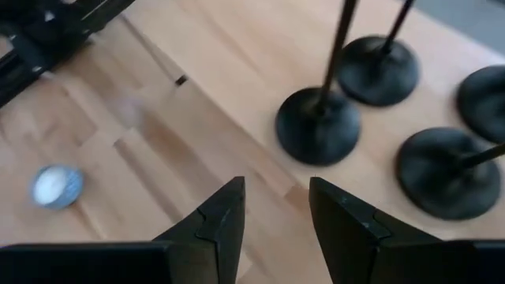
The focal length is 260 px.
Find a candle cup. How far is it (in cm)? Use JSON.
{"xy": [54, 185], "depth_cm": 35.7}
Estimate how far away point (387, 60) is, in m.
0.210
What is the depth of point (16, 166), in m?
0.414
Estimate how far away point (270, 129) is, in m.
0.221
